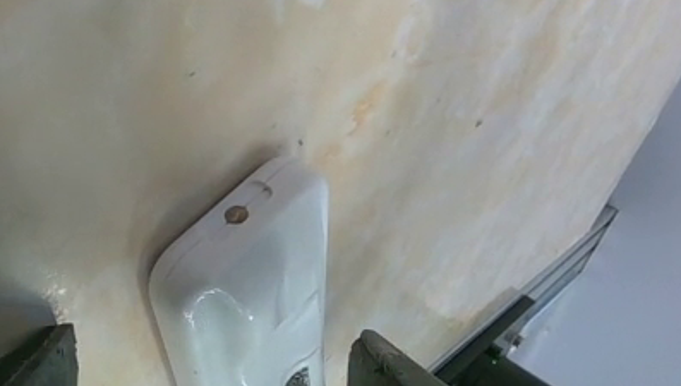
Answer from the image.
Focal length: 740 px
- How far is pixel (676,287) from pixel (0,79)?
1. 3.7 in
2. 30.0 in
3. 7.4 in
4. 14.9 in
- 2
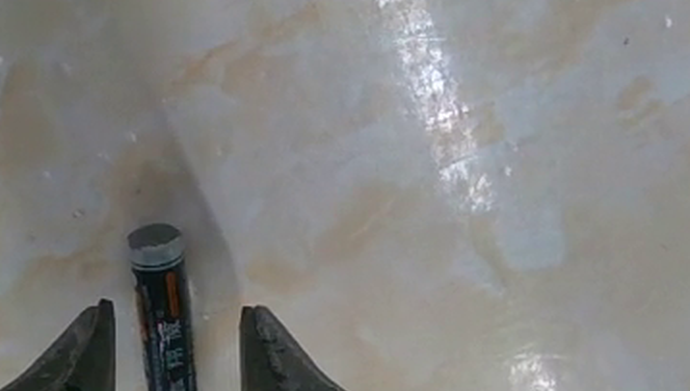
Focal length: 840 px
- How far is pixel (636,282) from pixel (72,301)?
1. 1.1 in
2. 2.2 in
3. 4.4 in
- 3
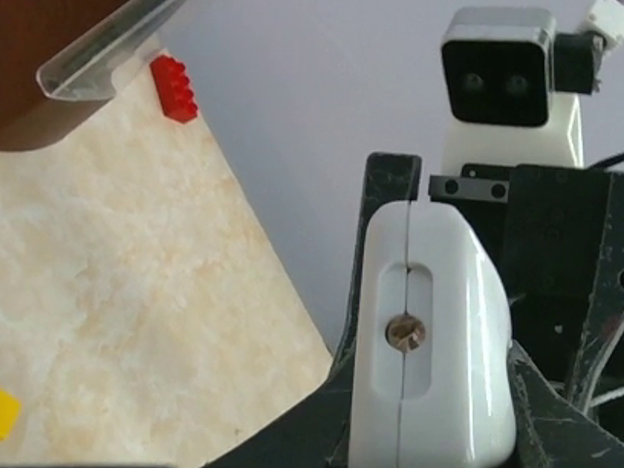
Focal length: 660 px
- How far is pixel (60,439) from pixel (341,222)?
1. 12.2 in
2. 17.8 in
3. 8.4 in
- 2
